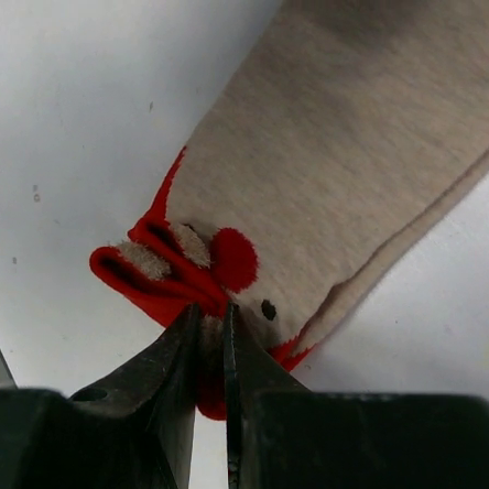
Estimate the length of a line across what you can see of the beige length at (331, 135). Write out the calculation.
Real size ~ 8.2 cm
Edges: (245, 61), (433, 224)
Size in pixels = sqrt((433 - 245)**2 + (224 - 61)**2) = 249 px
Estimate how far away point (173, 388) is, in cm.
8.2
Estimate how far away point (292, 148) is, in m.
0.137
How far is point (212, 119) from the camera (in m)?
0.153
